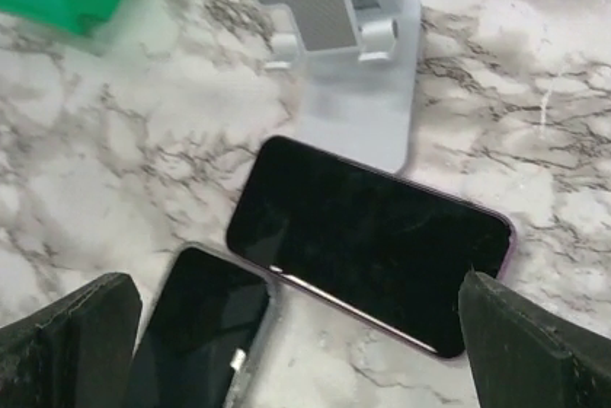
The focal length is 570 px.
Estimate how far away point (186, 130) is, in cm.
36.7
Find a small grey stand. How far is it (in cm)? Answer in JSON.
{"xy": [346, 28], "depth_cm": 27.5}
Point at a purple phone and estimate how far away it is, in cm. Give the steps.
Pixel: (378, 245)
Opposite edges: (336, 305), (397, 177)
Span in the image = sqrt((397 - 336)^2 + (305 - 177)^2) = 142 px
Physical span ≈ 7.0 cm
Distance = focal length * physical span / span in the image = 570 * 7.0 / 142 = 28.1 cm
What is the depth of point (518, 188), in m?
0.272
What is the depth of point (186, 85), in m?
0.378
